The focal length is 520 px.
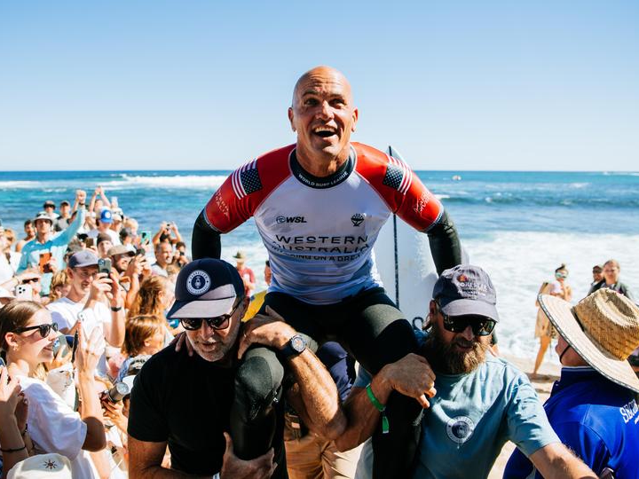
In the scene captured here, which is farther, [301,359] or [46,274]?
[46,274]

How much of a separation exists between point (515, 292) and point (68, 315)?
1168 cm

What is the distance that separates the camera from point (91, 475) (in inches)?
116

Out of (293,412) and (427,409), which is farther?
(293,412)

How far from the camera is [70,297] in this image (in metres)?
5.22

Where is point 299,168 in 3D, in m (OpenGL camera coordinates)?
(-0.11, 0.37, -2.76)

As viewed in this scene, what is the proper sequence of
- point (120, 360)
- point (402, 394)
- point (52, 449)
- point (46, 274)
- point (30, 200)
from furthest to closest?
point (30, 200) > point (46, 274) > point (120, 360) > point (52, 449) > point (402, 394)

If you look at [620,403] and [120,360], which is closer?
[620,403]

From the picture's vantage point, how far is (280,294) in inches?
115

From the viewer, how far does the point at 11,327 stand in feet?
10.2

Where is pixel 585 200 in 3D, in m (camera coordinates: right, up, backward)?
(23.35, 3.40, -46.39)

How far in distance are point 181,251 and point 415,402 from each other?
27.6ft

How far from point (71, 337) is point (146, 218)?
2941 cm

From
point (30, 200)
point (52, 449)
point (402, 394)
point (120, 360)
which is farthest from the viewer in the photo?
point (30, 200)

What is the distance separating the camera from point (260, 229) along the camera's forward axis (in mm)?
2988

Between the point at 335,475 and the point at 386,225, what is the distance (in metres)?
2.50

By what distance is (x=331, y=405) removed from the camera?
7.73 ft

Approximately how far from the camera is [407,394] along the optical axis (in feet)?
7.12

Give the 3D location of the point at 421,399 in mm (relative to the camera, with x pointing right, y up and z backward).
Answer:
(416, -657, -2154)

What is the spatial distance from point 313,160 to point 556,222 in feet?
106

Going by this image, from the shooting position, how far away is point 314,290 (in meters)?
2.90

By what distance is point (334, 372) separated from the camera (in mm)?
3228

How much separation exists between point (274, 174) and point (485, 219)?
1272 inches
